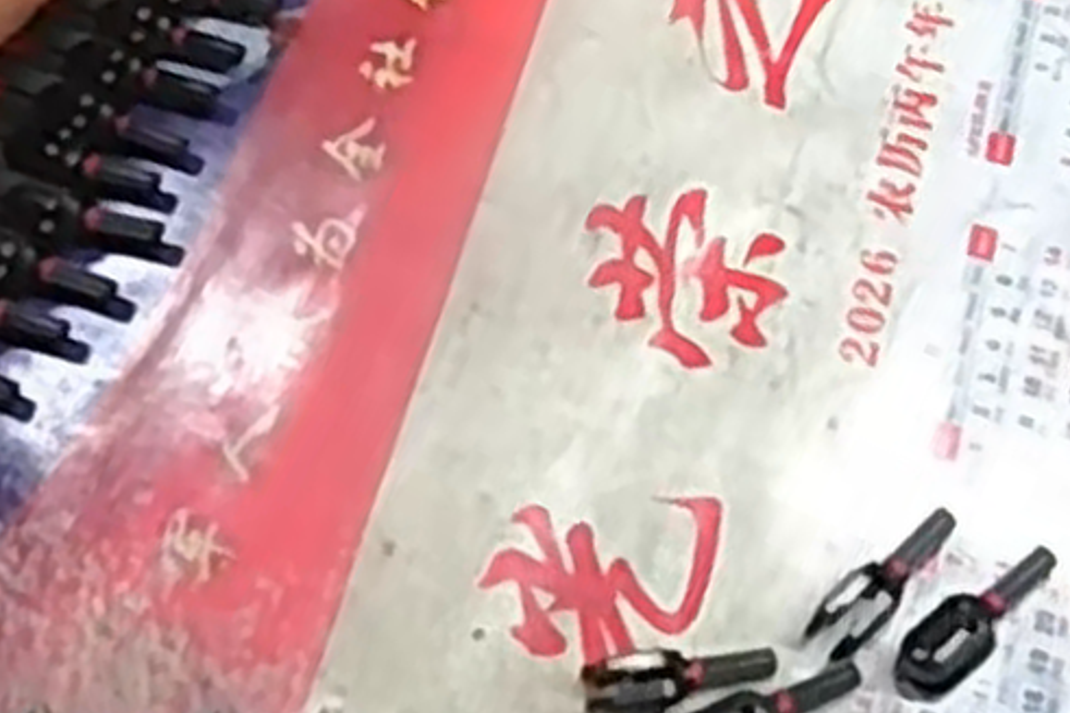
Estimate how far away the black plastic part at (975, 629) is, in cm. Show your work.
Edge pixels: (898, 689), (1052, 552)
Actual size: about 4.7 cm
Size in the image = sqrt((1052 - 898)^2 + (689 - 552)^2) = 206 px
Focal length: about 1620 px
Distance = focal length * actual size / size in the image = 1620 * 4.7 / 206 = 37.0 cm
